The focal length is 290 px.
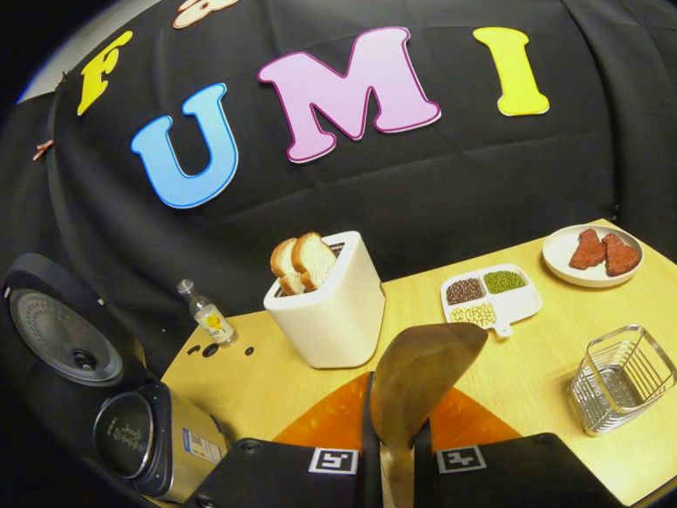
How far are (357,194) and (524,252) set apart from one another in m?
0.397

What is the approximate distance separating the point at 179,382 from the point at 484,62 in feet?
3.662

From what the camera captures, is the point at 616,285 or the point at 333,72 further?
the point at 333,72

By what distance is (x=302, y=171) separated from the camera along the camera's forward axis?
0.607 m

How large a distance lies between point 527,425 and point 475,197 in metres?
0.576

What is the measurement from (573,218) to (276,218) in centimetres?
83.9

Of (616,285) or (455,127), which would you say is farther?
(455,127)

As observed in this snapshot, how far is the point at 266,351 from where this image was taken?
0.535 m

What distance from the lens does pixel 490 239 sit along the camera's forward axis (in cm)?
65.9

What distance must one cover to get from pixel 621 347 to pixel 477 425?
28.3cm

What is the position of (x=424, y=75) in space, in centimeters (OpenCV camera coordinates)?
(16.9, -45.7, 49.6)

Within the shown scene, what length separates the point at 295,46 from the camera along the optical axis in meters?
0.471

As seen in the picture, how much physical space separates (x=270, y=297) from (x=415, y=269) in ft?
1.410

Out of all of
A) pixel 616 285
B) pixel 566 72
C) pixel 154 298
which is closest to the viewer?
pixel 616 285

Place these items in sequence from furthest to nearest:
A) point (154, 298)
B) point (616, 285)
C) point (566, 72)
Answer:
point (154, 298) → point (566, 72) → point (616, 285)

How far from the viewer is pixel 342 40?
46.3cm

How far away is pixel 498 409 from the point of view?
24.5cm

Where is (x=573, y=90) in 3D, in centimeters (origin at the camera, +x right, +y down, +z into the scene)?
(62.5, -53.7, 45.1)

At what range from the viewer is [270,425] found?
350mm

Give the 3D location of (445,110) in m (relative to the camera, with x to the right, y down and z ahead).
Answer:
(0.228, -0.371, 0.531)

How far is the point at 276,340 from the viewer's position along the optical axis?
557 mm

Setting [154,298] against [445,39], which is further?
[154,298]

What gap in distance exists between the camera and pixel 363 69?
0.496 meters
